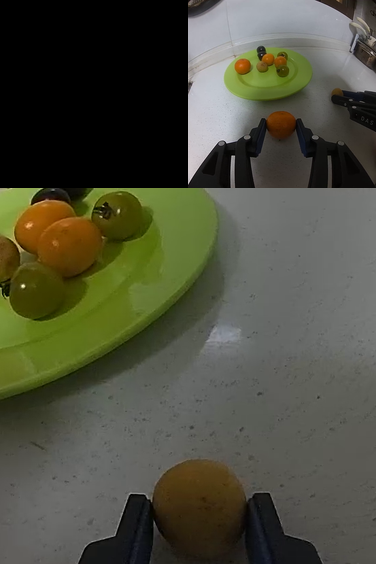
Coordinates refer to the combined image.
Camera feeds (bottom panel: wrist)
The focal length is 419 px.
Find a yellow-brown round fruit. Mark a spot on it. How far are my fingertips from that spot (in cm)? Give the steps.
Where the fingertips would meet: pixel (201, 508), depth: about 12.9 cm
Yellow-brown round fruit: pixel (199, 506), depth: about 10.8 cm
Ahead = object depth - fingertip depth = 10.8 - 12.9 = -2.1 cm
Right of the fingertips: about -0.1 cm
Down from the fingertips: about -0.7 cm
Straight-line distance = sqrt(ahead^2 + right^2 + down^2) = sqrt((-2.1)^2 + (-0.1)^2 + (-0.7)^2) = 2.2 cm
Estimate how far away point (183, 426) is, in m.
0.150
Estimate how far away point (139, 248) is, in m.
0.212
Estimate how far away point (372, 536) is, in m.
0.118
